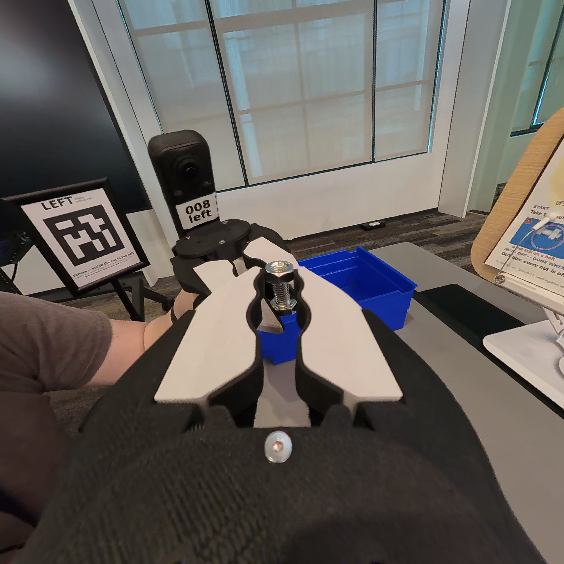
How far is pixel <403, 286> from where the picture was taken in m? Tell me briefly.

Looks like 0.44 m.

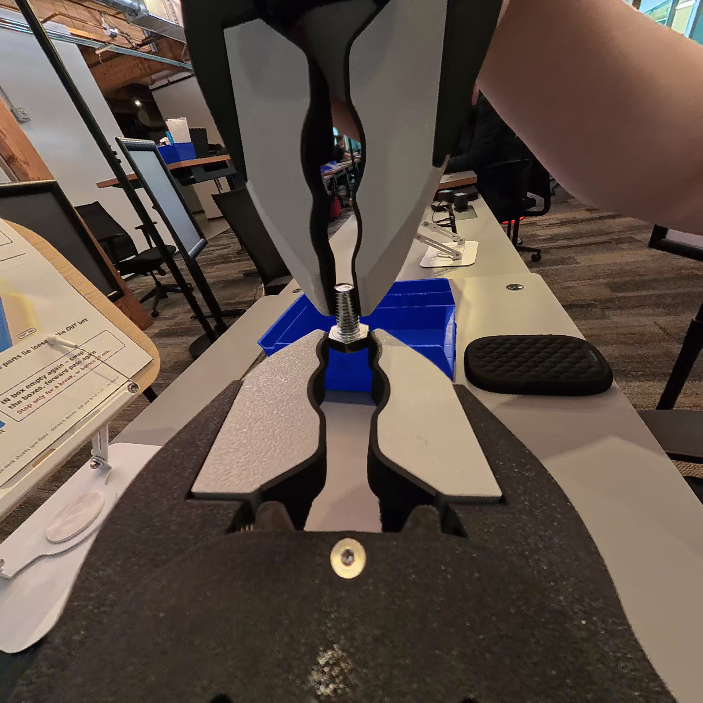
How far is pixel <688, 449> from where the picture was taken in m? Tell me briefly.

Looks like 0.41 m.

